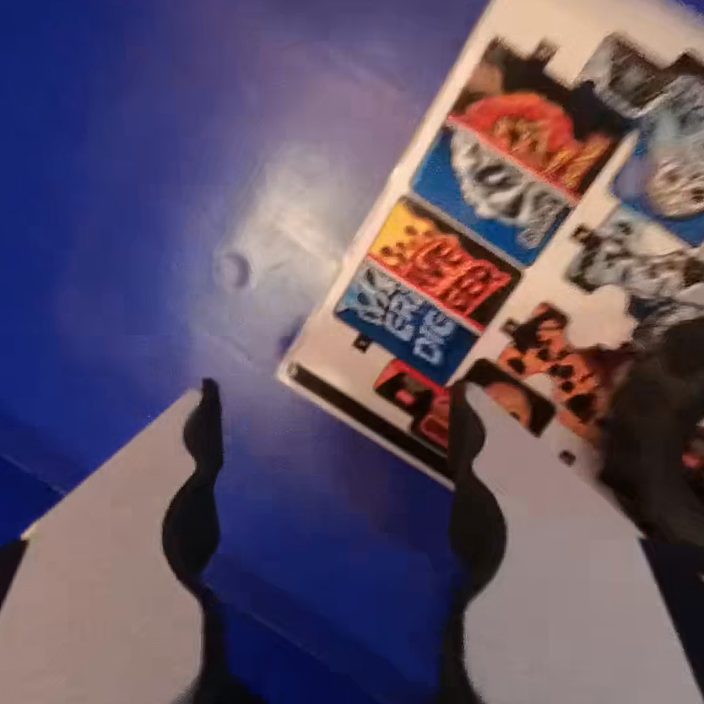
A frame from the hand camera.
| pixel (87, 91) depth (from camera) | 6.6 inches |
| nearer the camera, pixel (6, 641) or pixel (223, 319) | Pixel (6, 641) |
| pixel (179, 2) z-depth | 6.2 inches |
